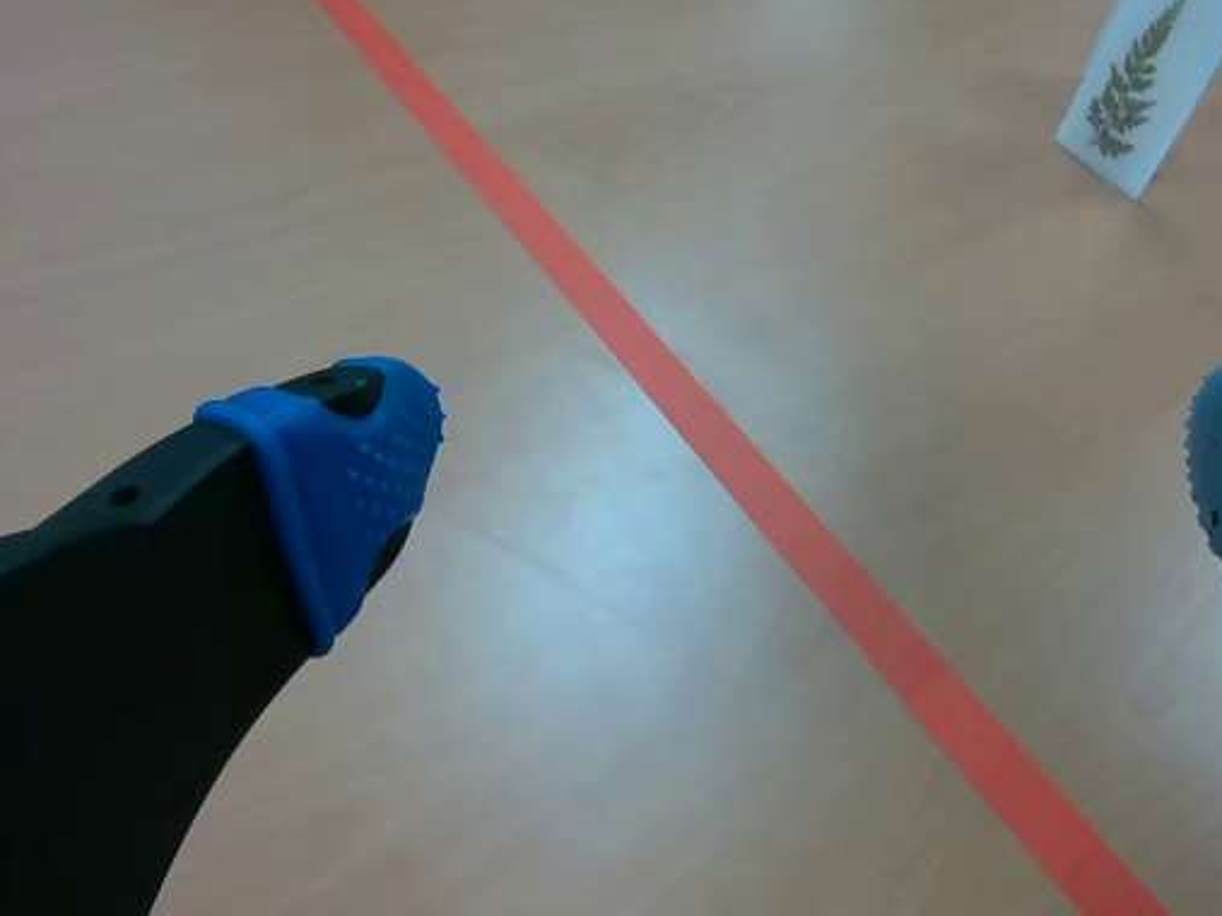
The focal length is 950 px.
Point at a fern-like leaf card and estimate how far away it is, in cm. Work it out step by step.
Location: (1143, 61)
Edge pixels: (1100, 33), (1204, 93)
Size in pixels = sqrt((1204 - 1100)^2 + (93 - 33)^2) = 120 px
Actual size: about 5.9 cm
Distance from the camera = focal length * actual size / size in pixels = 950 * 5.9 / 120 = 46.7 cm
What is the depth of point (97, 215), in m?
0.35
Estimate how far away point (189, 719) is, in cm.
7.7
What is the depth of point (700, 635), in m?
0.28
